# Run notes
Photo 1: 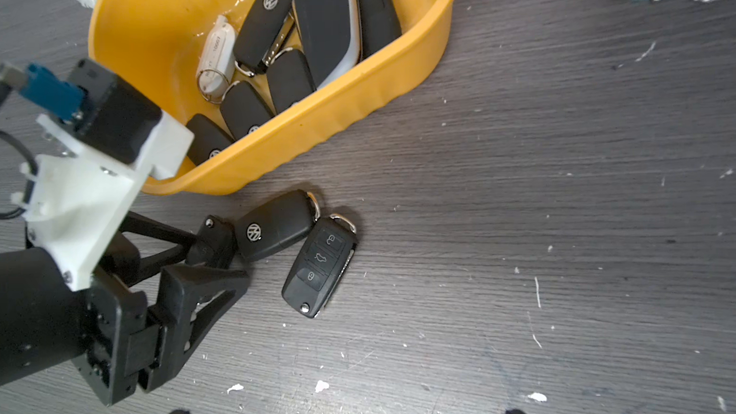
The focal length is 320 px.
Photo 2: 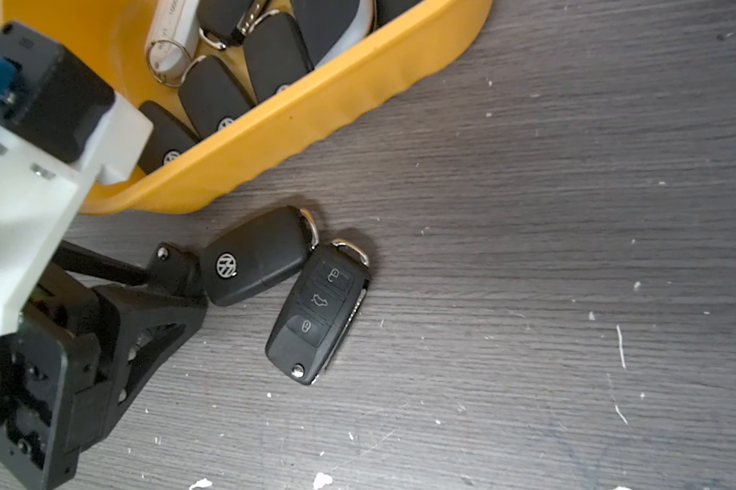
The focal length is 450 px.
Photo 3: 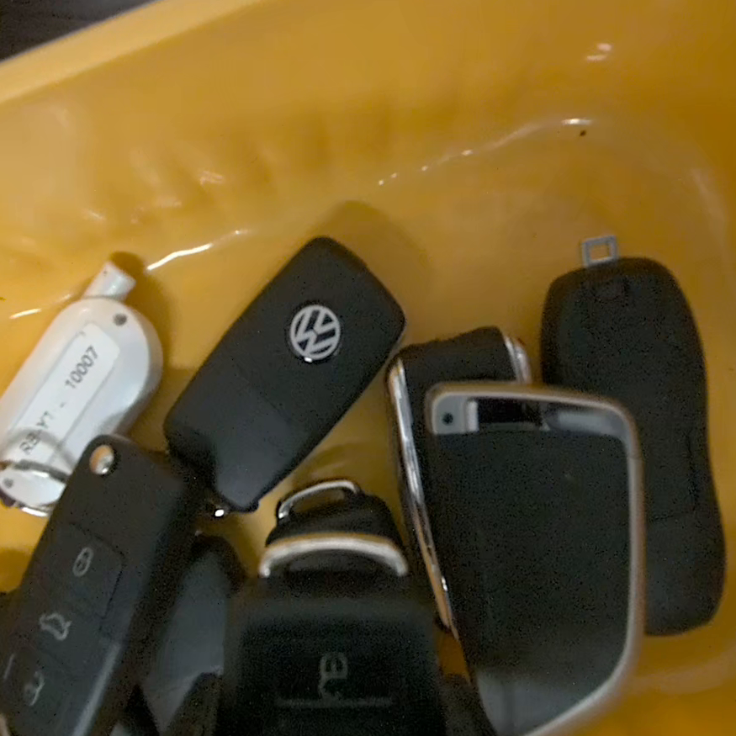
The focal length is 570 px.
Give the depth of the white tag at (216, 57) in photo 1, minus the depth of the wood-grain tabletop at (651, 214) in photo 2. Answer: 6.1 cm
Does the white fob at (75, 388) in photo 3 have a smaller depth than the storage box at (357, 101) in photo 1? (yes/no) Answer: Yes
